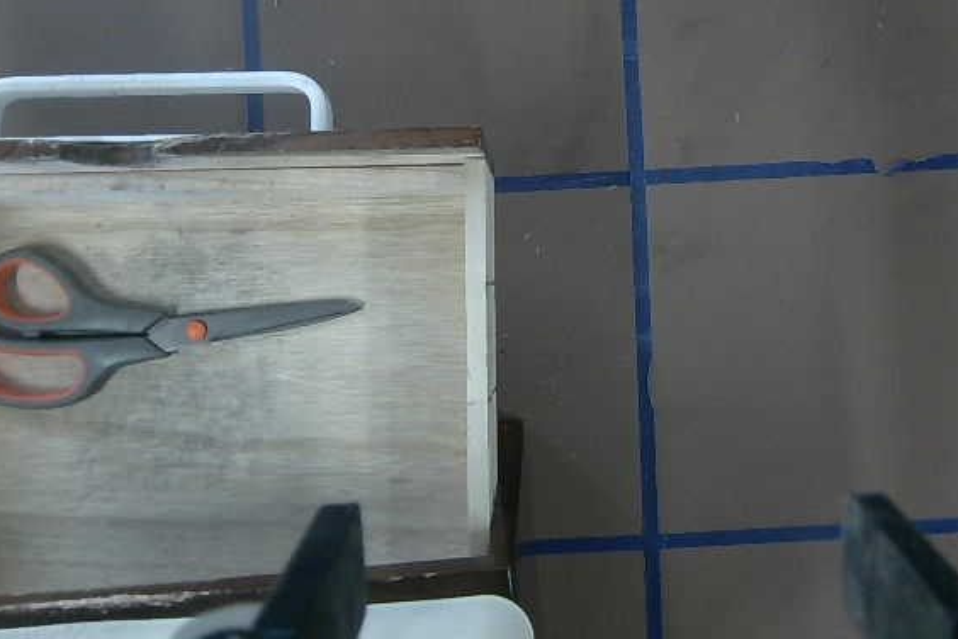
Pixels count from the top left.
Question: In a straight line, how far is the handle at column 38, row 374 from the fingertips, in mm? Number only.
Answer: 349

